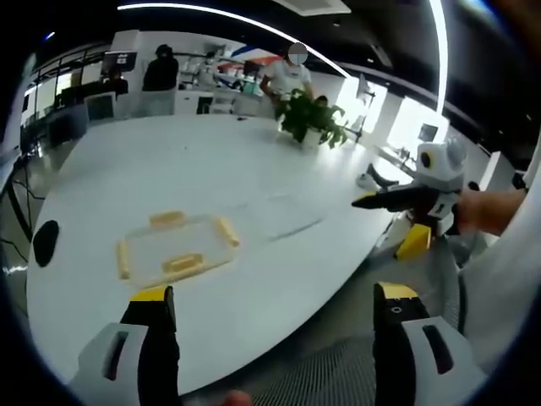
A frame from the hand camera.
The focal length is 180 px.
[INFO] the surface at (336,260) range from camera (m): 0.322
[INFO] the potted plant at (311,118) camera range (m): 0.747
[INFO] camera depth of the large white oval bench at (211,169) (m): 0.463
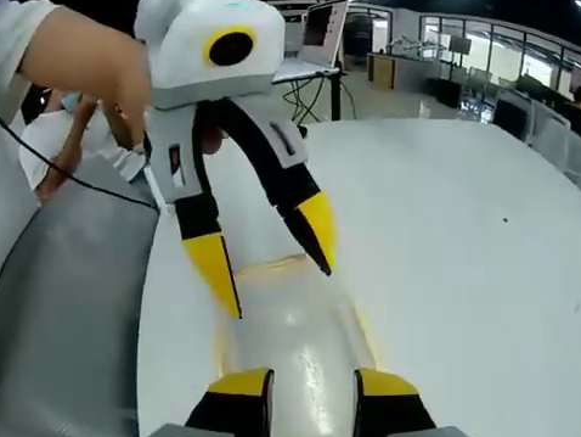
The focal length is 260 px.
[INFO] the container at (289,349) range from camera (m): 0.226
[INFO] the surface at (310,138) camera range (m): 0.606
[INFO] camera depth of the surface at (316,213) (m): 0.153
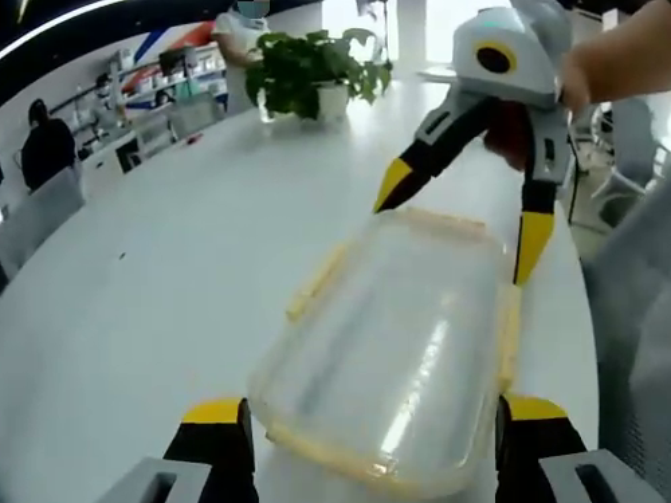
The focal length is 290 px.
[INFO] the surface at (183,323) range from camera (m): 0.240
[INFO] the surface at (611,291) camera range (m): 0.186
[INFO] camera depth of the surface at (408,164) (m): 0.207
